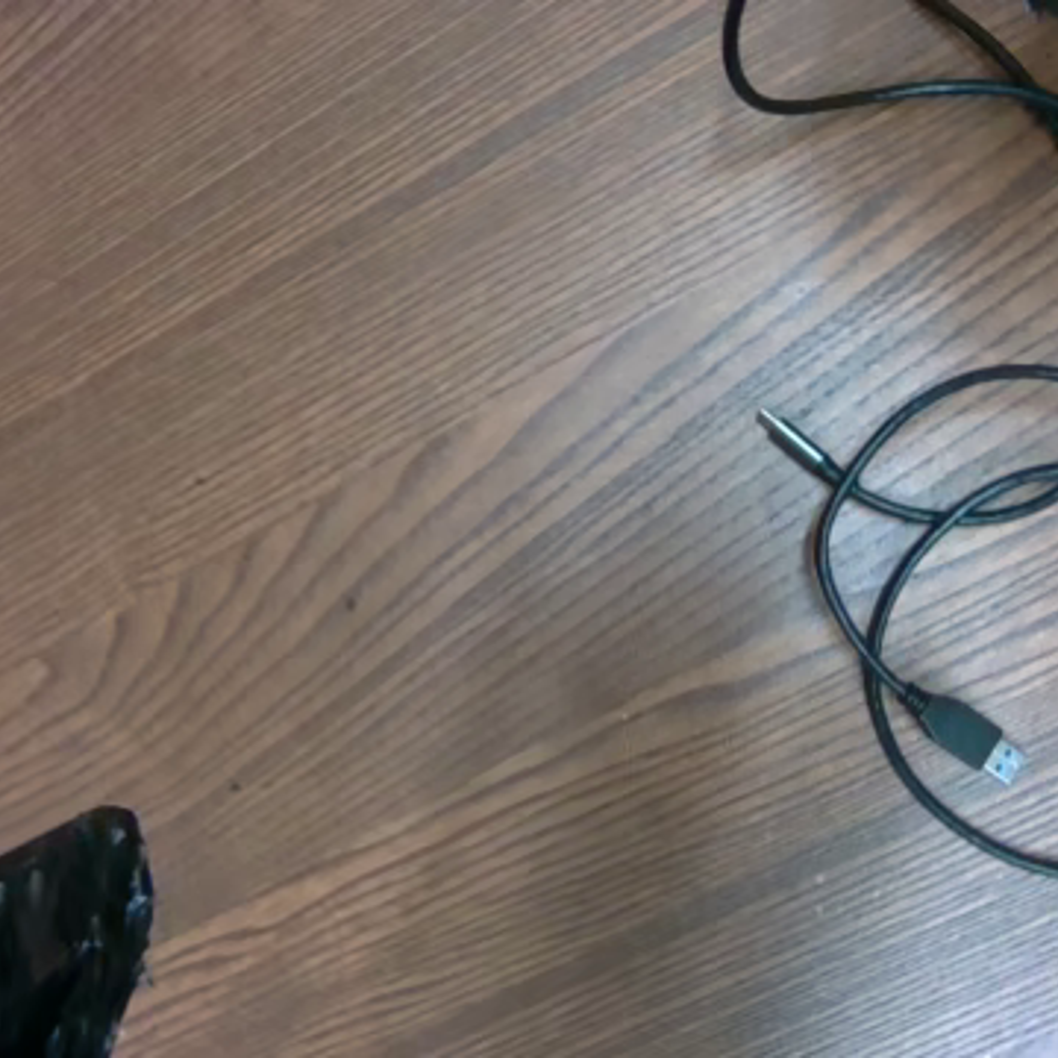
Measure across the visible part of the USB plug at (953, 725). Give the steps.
Actual size ≈ 4.4 cm
Edge pixels: (906, 694), (1019, 769)
Size in pixels = √((1019 − 906)² + (769 − 694)²) = 136 px
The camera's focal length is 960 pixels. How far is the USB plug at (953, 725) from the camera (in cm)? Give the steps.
Depth = focal length × actual size / size in pixels = 960 × 4.4 / 136 = 31.1 cm
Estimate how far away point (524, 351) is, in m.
0.355
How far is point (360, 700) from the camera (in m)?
0.359
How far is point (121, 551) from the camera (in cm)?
37.5
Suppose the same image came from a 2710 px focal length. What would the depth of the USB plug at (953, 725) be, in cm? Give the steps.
Depth = focal length × actual size / size in pixels = 2710 × 4.4 / 136 = 87.7 cm
